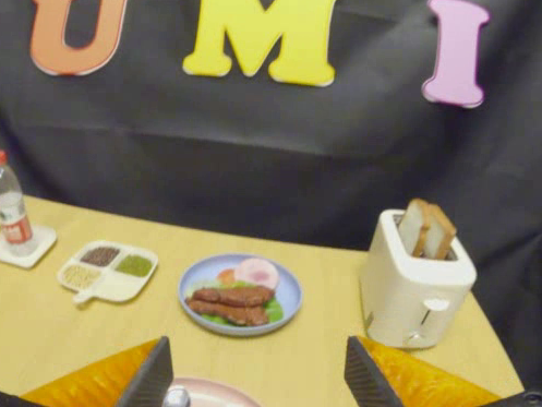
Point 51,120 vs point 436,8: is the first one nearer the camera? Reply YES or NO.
NO
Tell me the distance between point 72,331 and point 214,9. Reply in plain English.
The distance from point 72,331 to point 214,9 is 0.752 metres.
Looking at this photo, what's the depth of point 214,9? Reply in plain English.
The distance between the lens and point 214,9 is 0.644 metres.
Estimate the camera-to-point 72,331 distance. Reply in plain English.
From the lens, point 72,331 is about 0.425 metres away.
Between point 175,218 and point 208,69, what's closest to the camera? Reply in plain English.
From the camera's viewpoint, the closer of point 175,218 and point 208,69 is point 208,69.
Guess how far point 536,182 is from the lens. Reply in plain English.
The distance from the camera to point 536,182 is 0.746 metres.
